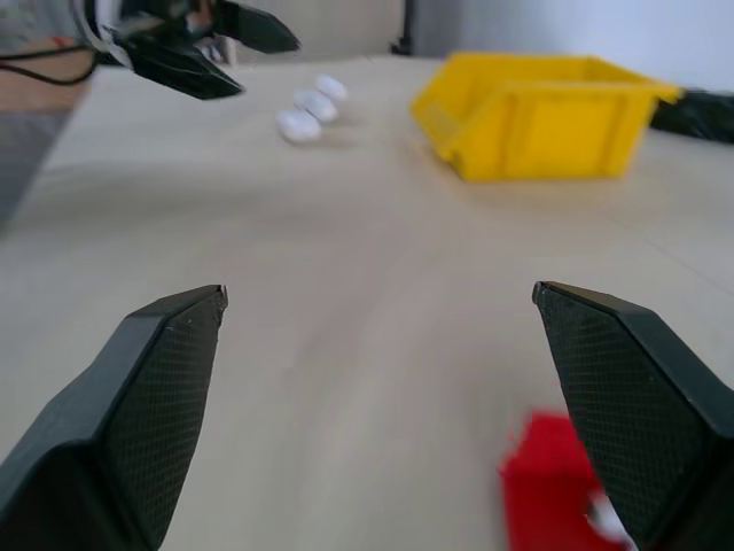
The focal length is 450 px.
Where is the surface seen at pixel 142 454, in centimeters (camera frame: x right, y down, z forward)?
(-3.1, 2.5, 6.4)

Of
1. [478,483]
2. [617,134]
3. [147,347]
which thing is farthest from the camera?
[617,134]

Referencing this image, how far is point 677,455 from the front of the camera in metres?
0.06

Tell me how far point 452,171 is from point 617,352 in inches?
13.65

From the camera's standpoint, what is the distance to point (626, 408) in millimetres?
70

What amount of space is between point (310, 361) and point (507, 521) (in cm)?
10.2

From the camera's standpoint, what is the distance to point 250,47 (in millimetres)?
345

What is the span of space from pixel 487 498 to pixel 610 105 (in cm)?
31.9

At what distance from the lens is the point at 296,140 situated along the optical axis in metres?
0.44

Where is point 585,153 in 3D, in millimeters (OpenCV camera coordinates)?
(184, -101, 371)

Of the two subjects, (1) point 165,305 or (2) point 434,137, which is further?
(2) point 434,137

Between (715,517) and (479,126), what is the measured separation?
1.049 feet

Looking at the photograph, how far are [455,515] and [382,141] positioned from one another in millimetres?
374

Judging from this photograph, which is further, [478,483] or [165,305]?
[478,483]

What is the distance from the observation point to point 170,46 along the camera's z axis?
277 millimetres

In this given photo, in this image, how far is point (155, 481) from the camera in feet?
0.22

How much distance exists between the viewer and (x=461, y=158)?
36.3 centimetres

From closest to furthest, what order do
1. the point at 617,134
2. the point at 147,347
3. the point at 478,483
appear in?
the point at 147,347 → the point at 478,483 → the point at 617,134

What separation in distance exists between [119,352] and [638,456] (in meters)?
0.08

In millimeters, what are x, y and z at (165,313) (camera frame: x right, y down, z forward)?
(-32, 6, 74)

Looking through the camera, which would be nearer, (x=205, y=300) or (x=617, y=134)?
(x=205, y=300)

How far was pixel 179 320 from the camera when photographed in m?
0.07

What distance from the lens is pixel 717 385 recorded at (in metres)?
0.06
